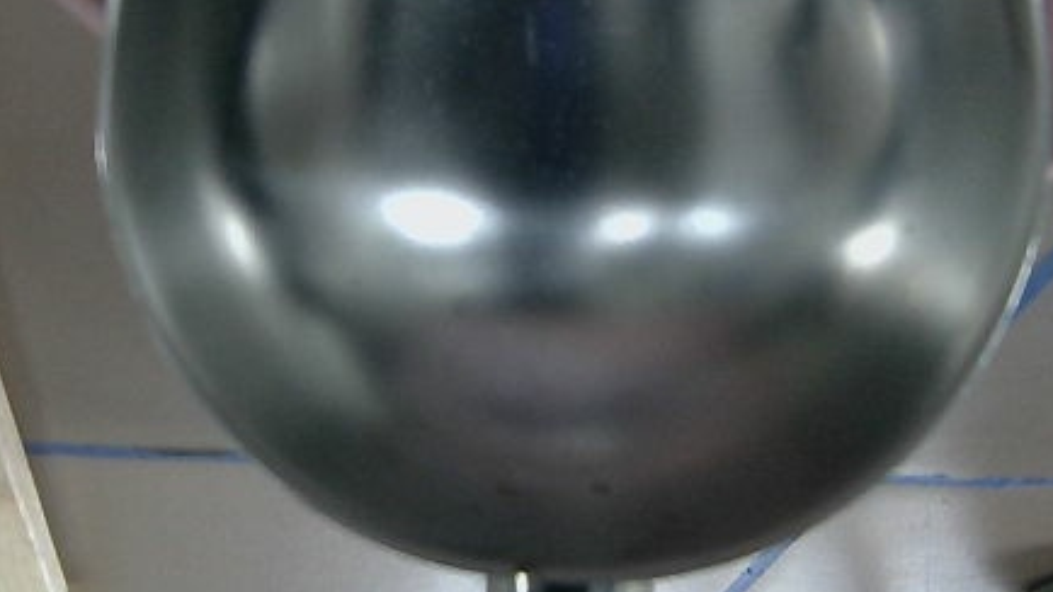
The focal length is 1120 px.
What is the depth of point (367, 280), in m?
0.10
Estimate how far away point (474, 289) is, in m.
0.10
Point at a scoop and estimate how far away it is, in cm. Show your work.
Location: (573, 146)
Edges: (105, 90), (1042, 90)
Size in the image = 1042 - 105 = 937 px
True size ≈ 9.0 cm
Distance = focal length × true size / size in the image = 1120 × 9.0 / 937 = 10.8 cm
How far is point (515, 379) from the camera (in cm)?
10.1
